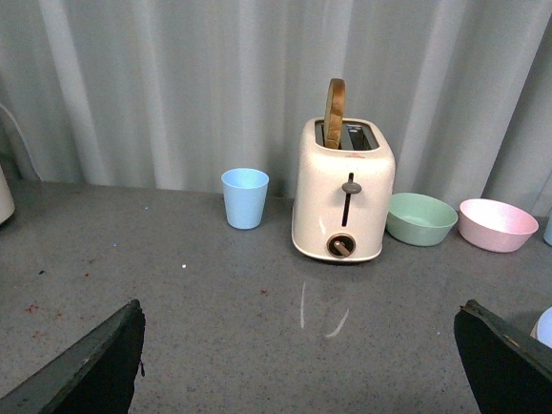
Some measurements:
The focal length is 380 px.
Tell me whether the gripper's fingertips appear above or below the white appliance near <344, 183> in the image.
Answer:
The gripper's fingertips appear below the white appliance near <344, 183> in the image.
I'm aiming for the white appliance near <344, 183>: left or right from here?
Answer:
Right, no doubt.
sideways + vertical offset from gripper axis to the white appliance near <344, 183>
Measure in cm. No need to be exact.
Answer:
Move 9 centimetres to the right and 11 centimetres down.
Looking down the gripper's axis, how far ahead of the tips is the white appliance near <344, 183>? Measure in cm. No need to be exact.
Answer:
37 centimetres.
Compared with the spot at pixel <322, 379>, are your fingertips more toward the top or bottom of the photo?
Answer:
The fingertips are closer to the top edge than the spot at pixel <322, 379>.
